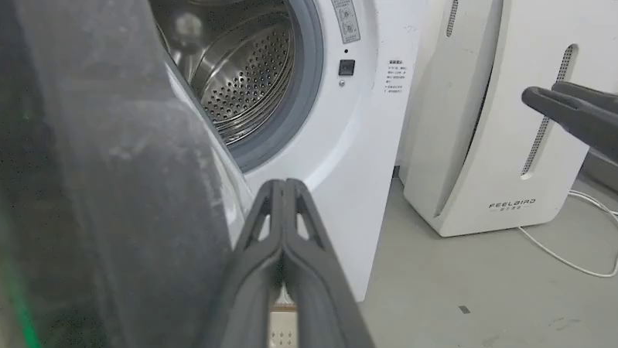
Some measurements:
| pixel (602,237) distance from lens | 42.3 inches |
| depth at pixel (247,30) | 32.2 inches |
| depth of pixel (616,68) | 33.6 inches |
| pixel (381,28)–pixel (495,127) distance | 18.9 inches |
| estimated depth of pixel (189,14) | 30.5 inches |
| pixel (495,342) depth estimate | 28.9 inches |
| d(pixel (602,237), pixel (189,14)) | 48.4 inches |
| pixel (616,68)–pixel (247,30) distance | 32.9 inches |
